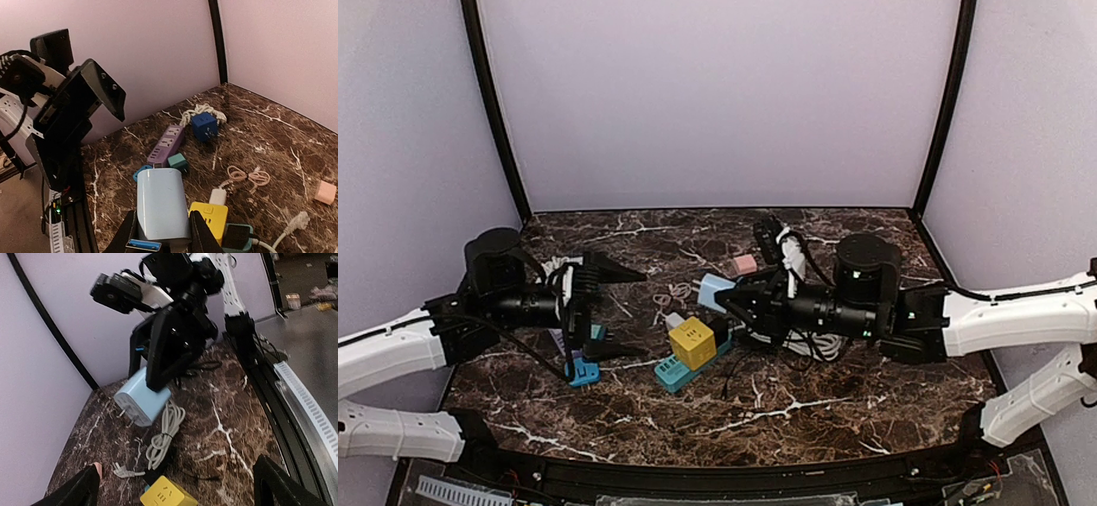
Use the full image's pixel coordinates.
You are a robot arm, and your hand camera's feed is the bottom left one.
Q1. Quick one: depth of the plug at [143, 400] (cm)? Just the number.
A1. 15.9

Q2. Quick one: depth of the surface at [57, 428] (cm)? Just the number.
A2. 65.5

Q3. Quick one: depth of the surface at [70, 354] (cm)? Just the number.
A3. 86.0

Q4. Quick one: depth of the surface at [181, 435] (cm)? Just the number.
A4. 43.8

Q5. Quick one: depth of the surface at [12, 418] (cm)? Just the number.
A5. 47.2

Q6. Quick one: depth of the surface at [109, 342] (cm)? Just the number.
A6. 83.6

